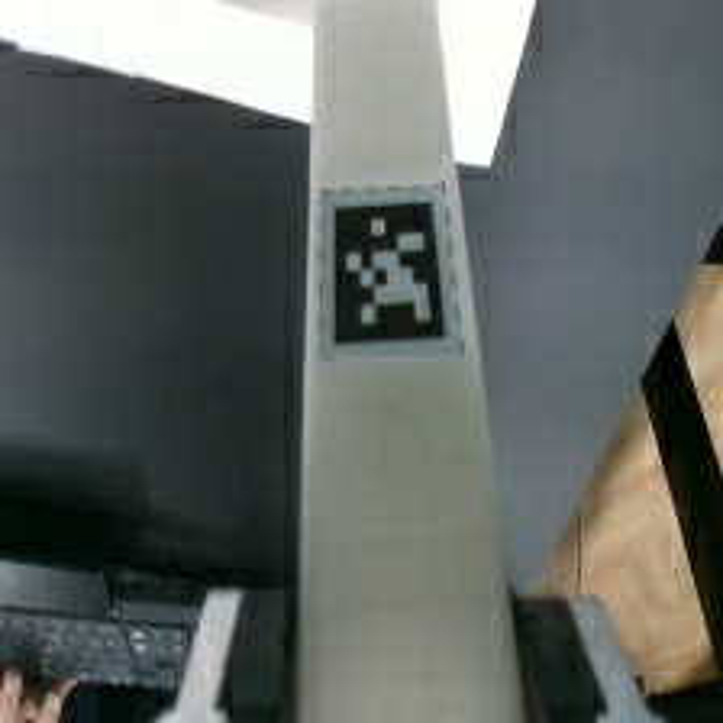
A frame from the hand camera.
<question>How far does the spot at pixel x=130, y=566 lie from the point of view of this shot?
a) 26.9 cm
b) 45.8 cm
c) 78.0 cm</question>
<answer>b</answer>
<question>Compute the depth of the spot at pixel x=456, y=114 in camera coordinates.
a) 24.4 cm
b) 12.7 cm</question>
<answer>a</answer>
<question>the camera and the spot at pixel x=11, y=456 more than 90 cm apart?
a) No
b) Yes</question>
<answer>a</answer>
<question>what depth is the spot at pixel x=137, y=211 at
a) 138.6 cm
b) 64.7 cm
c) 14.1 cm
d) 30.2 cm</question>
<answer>d</answer>
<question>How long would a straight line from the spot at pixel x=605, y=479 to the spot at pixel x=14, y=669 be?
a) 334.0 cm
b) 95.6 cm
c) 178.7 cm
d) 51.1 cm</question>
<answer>c</answer>
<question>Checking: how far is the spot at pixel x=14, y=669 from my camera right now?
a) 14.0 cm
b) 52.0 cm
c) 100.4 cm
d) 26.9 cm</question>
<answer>b</answer>
